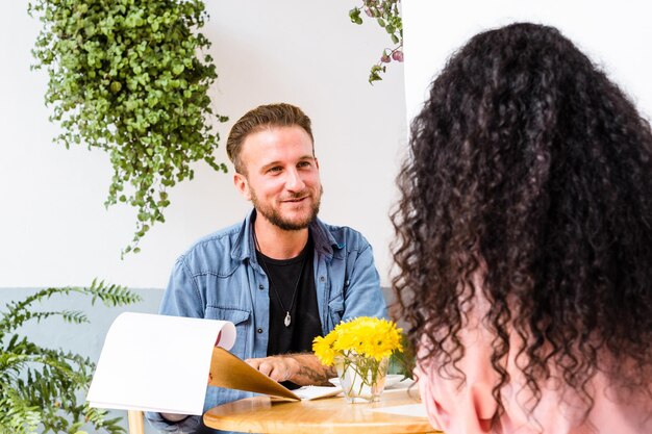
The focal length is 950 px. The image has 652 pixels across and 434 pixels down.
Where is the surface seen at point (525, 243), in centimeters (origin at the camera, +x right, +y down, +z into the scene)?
(21, 3, 103)

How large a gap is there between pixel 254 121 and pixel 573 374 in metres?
2.02

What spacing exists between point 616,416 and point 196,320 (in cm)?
107

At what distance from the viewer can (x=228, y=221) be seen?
397 cm

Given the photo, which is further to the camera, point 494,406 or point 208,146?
point 208,146

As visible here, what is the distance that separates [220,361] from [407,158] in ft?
3.06

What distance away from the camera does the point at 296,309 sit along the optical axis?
9.15ft

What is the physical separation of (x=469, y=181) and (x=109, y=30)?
2619 mm

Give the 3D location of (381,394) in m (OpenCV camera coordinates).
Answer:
(0.12, 0.40, 2.13)

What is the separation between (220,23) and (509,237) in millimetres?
3068

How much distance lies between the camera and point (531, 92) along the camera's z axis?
1.07 meters

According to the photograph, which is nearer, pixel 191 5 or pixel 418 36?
pixel 418 36

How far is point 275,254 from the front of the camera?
112 inches

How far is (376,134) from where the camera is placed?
3992mm

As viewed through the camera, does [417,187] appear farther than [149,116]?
No

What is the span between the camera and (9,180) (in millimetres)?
3914

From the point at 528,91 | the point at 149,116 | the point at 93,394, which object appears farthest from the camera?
the point at 149,116

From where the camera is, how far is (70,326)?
395 centimetres

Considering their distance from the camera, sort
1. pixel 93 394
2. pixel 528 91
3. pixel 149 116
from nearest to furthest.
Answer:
pixel 528 91
pixel 93 394
pixel 149 116

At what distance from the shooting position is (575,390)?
1.07m

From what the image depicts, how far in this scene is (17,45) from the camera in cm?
392

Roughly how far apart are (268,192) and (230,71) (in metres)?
1.25

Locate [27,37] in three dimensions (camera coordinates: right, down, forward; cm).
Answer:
(-123, -74, 392)
